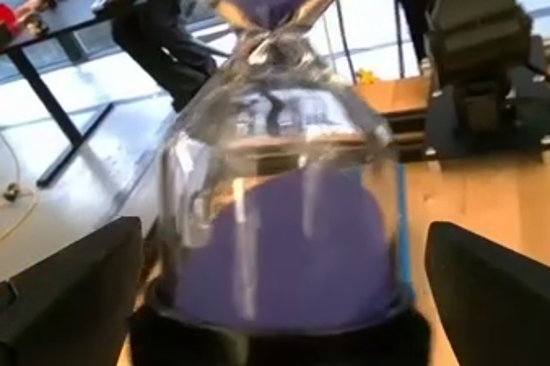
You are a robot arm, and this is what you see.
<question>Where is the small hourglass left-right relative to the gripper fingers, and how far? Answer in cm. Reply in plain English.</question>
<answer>Looks like 0.3 cm left.</answer>
